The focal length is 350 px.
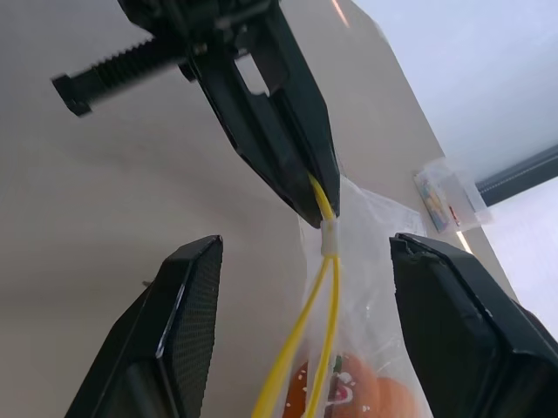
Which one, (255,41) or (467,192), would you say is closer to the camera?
(255,41)

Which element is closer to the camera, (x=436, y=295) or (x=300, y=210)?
(x=436, y=295)

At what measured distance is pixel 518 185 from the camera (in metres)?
0.81

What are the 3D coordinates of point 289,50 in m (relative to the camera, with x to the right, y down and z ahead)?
(0.005, -0.057, 0.121)

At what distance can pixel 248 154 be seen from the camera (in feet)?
0.39

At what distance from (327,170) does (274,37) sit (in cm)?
5.1

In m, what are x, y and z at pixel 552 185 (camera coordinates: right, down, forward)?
(0.637, -0.059, 0.775)

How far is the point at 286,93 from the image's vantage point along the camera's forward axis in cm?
11.9

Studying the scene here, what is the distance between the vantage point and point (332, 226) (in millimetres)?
127

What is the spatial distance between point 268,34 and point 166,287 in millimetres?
96

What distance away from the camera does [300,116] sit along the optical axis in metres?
0.12

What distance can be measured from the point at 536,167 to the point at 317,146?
35.63 inches

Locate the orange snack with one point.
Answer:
[381, 404]

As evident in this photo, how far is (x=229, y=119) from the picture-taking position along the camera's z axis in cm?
11.7

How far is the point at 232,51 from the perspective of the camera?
12.4cm

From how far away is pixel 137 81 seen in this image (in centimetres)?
12.8

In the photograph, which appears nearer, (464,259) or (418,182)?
(464,259)
